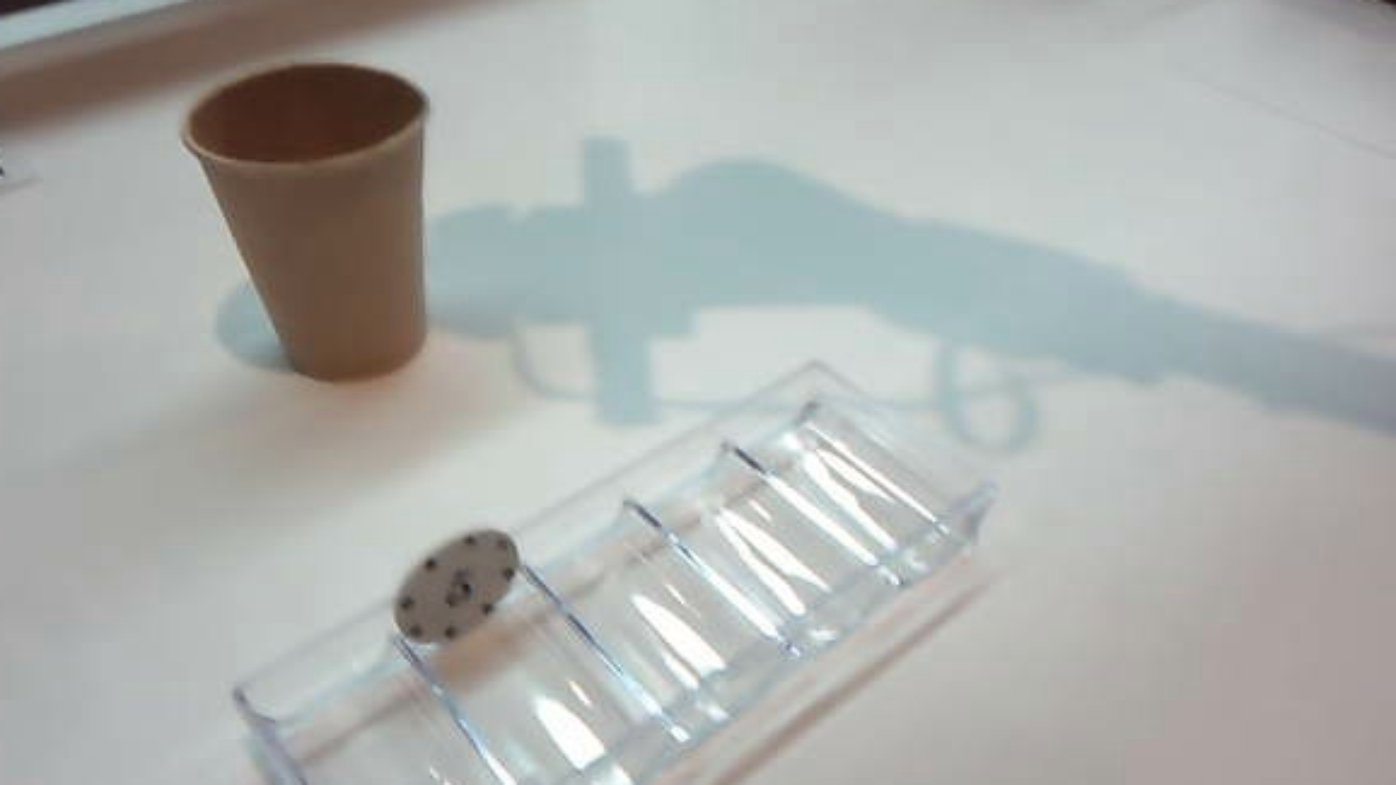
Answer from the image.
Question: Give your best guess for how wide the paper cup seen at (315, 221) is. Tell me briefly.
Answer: My estimate is 2.4 inches.

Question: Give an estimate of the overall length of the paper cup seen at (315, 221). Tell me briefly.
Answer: I make the paper cup seen at (315, 221) about 4.2 inches.

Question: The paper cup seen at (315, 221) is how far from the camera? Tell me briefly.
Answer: 13.3 inches or so.

